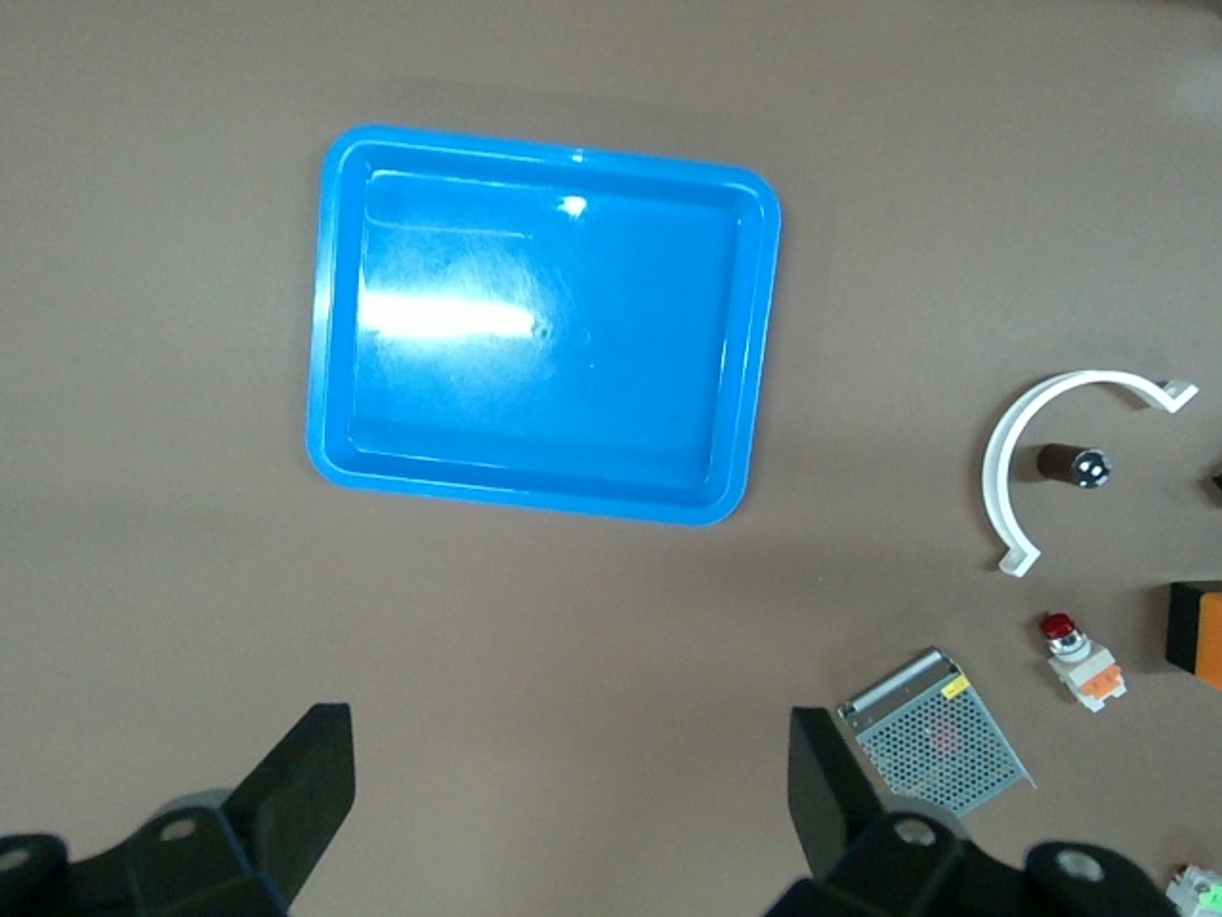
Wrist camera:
1. Can you confirm whether the blue tray near [541, 316] is wider than 50 centimeters?
a) Yes
b) No
b)
2. The white curved clip is the target. Which way does the blue tray near [541, 316] have to move in the image to reach it, right or left?
a) left
b) right
b)
